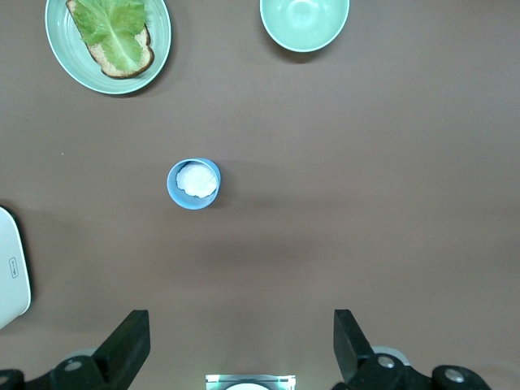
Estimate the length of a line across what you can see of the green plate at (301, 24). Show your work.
Real span ≈ 12.3 cm
Edge pixels: (265, 26), (343, 26)
Apparent span = 343 − 265 = 78 px
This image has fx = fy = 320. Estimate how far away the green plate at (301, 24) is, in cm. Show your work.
Distance from the camera = focal length × real span / apparent span = 320 × 12.3 / 78 = 50.5 cm
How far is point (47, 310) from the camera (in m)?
0.65
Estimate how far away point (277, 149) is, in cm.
57.4
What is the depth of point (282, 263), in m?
0.62
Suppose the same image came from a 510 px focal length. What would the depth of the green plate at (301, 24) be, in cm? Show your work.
Distance from the camera = focal length × real span / apparent span = 510 × 12.3 / 78 = 80.4 cm
